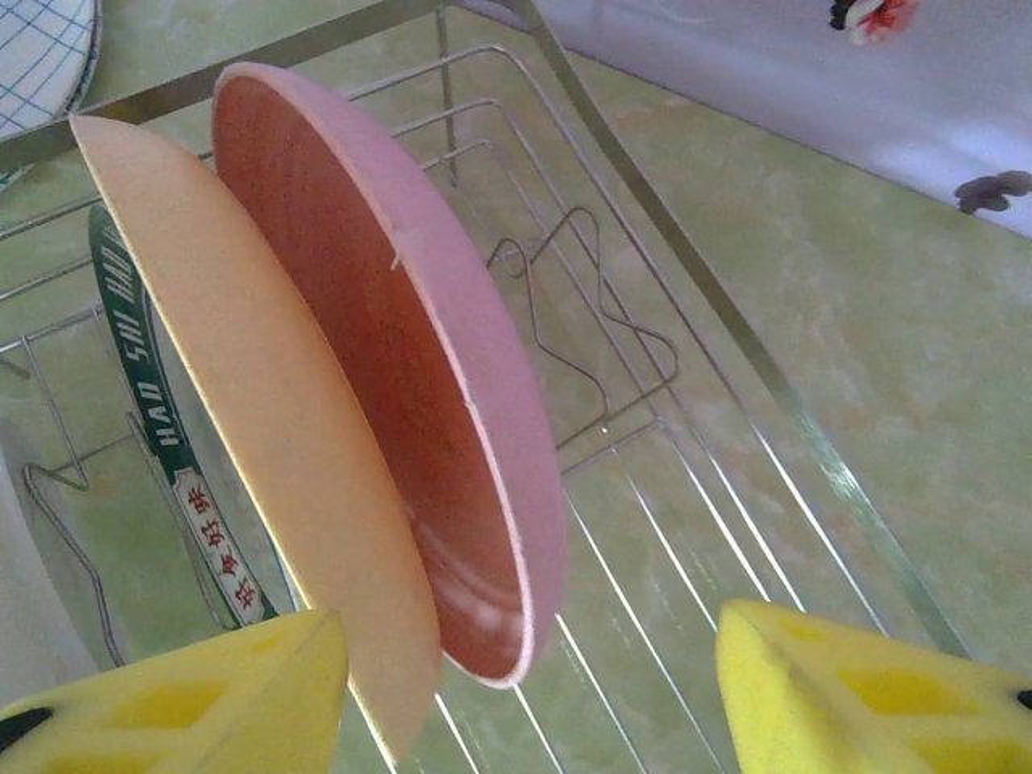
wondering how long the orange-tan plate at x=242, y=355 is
14.5cm
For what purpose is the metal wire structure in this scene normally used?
It is normally used to hold dishes upright while they dry or are stored.
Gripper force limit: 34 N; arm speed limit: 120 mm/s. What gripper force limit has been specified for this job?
34 N
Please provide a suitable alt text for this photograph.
Yellow gripper fingers approach several dishes standing upright in a metal wire rack.
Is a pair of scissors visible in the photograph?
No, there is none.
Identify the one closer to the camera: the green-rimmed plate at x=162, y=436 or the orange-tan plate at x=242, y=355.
The orange-tan plate
